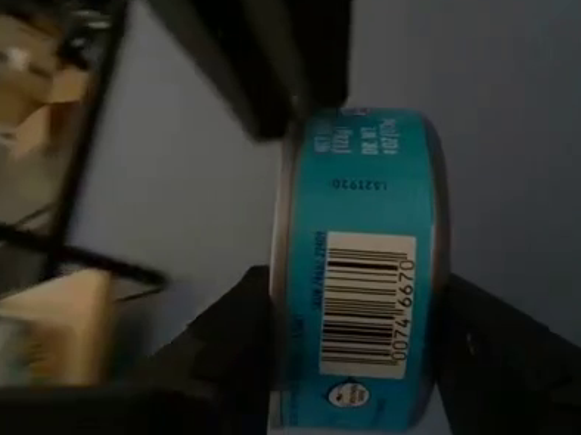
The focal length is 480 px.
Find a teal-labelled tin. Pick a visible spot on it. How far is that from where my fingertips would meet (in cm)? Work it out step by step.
Where the fingertips would meet: pixel (360, 295), depth ~ 11.0 cm
Teal-labelled tin: pixel (360, 236), depth ~ 8.5 cm
Forward = object depth - fingertip depth = 8.5 - 11.0 = -2.5 cm
Right of the fingertips ~ -0.2 cm
Down from the fingertips ~ -1.5 cm
Straight-line distance = sqrt(forward**2 + right**2 + down**2) = sqrt((-2.5)**2 + (-0.2)**2 + (-1.5)**2) = 2.9 cm
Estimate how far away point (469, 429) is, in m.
0.080
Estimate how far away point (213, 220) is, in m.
0.313
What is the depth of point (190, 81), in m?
0.409
